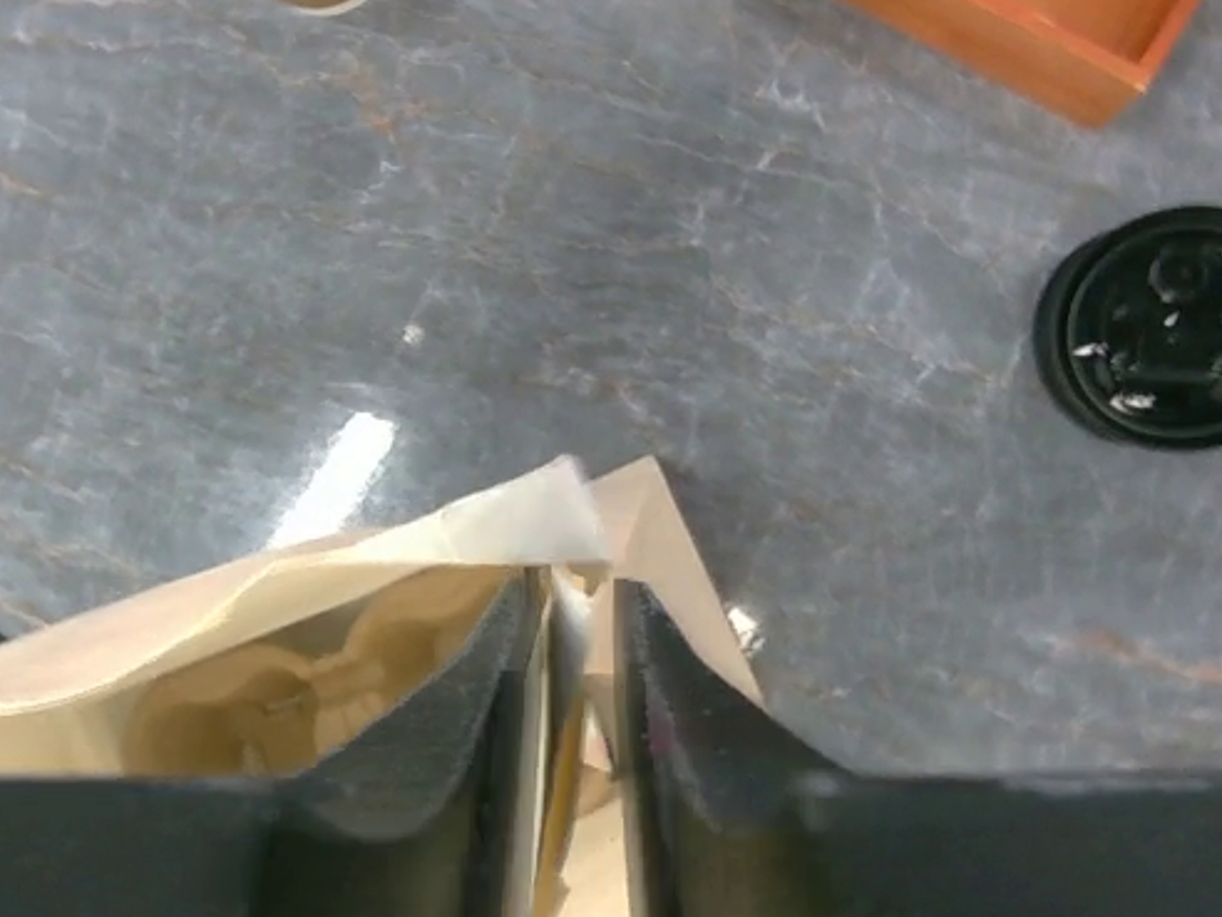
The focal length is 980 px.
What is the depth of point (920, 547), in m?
0.42
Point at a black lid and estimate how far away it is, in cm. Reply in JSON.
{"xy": [1181, 329], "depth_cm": 36.4}
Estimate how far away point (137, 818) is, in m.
0.03
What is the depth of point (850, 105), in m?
0.42
